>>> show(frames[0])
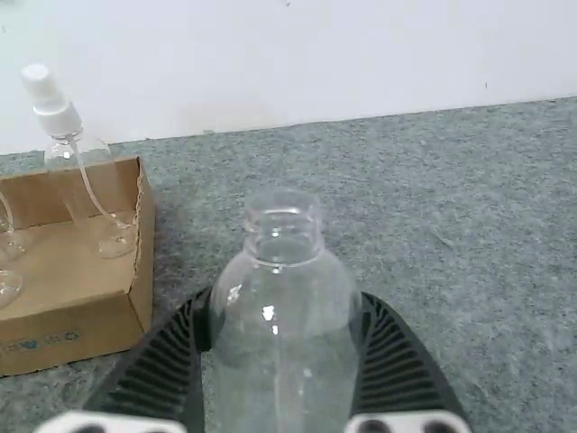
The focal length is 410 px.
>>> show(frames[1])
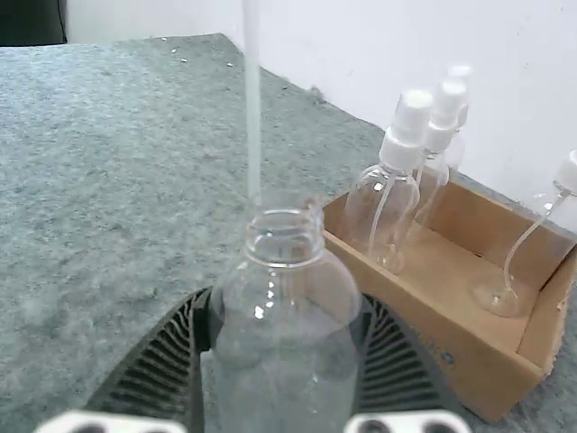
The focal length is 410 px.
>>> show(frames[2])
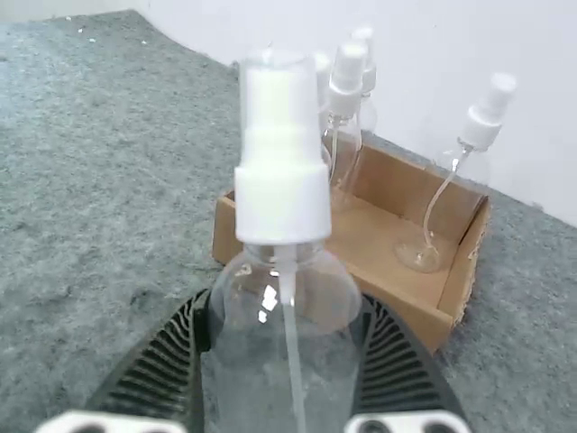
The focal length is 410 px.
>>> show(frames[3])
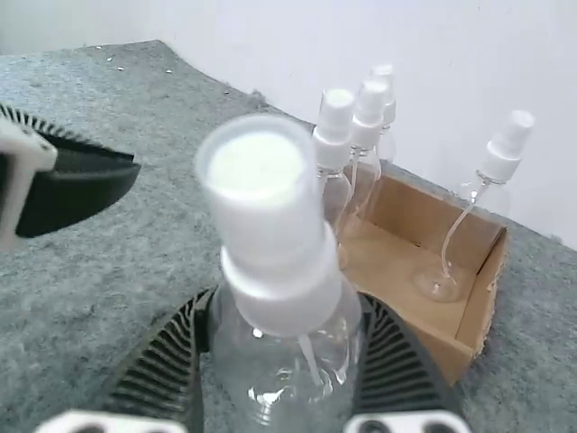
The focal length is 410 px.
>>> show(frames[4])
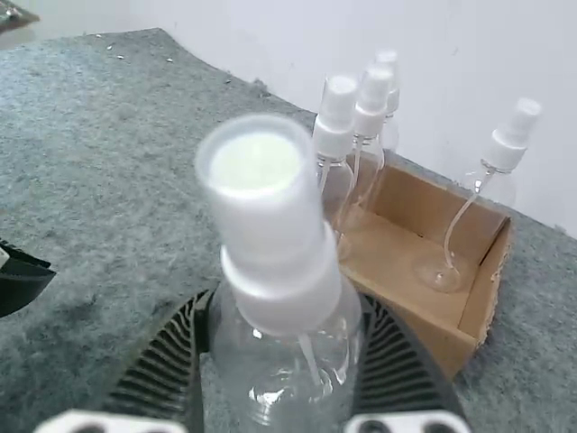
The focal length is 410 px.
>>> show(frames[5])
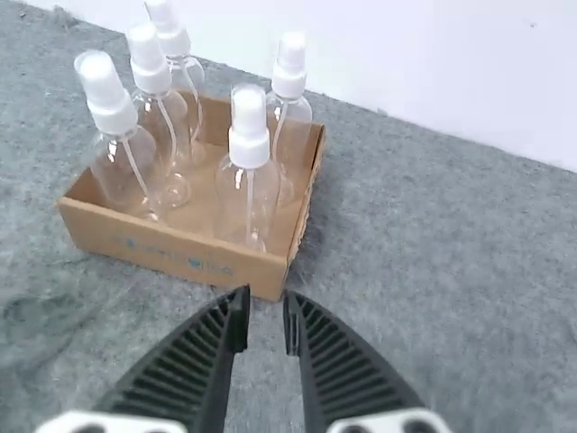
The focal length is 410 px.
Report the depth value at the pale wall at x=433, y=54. 369 mm.
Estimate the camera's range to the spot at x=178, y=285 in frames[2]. Around 279 mm.
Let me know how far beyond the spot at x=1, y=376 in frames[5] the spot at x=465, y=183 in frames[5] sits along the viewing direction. It's 116 mm deeper.
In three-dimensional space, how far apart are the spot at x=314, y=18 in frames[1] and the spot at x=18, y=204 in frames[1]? They're about 464 mm apart.
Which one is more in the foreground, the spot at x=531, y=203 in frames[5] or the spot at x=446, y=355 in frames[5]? Looks like the spot at x=446, y=355 in frames[5].
